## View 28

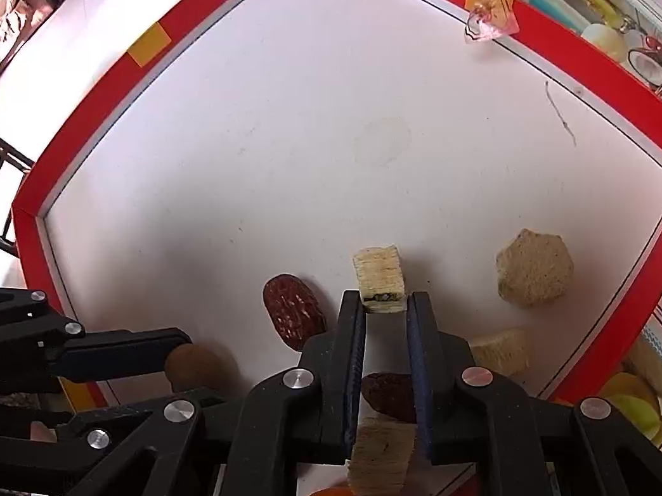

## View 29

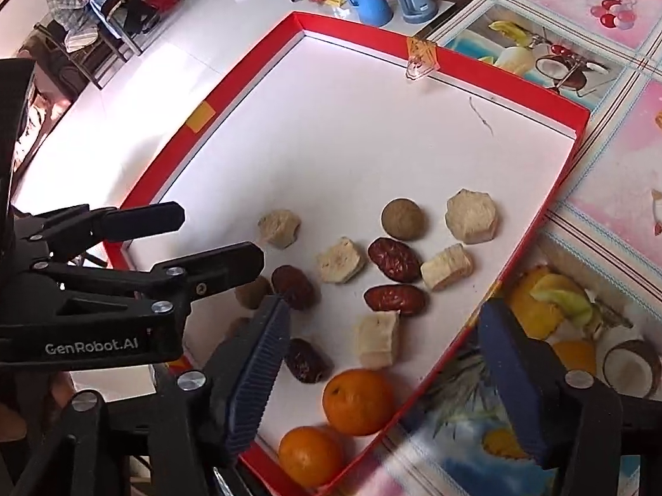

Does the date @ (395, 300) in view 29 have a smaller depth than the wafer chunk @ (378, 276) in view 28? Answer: no
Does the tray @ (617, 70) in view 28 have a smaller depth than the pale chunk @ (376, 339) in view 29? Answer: yes
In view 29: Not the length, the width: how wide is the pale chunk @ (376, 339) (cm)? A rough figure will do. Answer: approx. 2 cm
